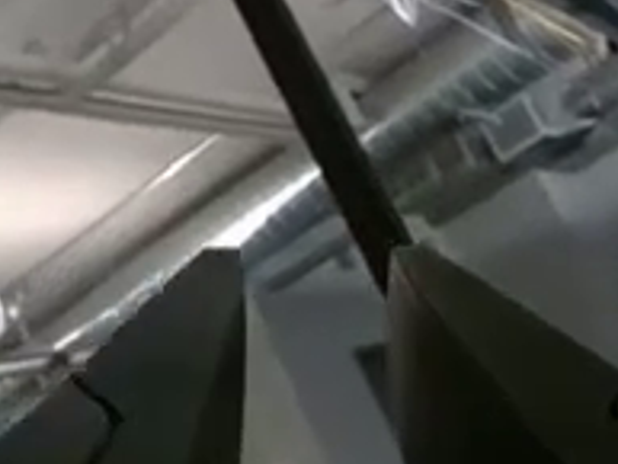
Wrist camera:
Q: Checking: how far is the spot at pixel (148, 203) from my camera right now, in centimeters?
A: Around 404.3 centimeters.
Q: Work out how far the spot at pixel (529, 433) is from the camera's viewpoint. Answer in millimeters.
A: Around 74 millimeters.
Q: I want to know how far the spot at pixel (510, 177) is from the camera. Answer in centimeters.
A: Around 448.1 centimeters.
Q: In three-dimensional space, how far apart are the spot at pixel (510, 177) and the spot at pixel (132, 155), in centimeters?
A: Around 168.0 centimeters.
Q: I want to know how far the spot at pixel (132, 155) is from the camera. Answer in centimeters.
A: Around 369.3 centimeters.
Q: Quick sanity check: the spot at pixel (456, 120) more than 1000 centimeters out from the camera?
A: Nope.
